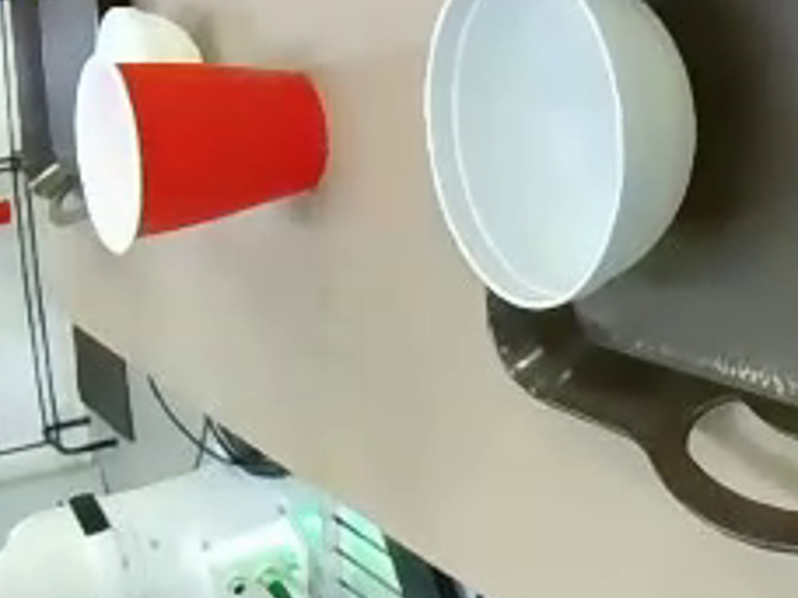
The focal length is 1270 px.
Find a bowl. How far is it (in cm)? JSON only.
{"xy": [561, 120], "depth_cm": 44.0}
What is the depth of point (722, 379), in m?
0.417
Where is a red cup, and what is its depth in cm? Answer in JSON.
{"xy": [180, 145], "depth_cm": 57.3}
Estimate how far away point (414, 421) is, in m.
0.603
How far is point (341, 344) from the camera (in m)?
0.657
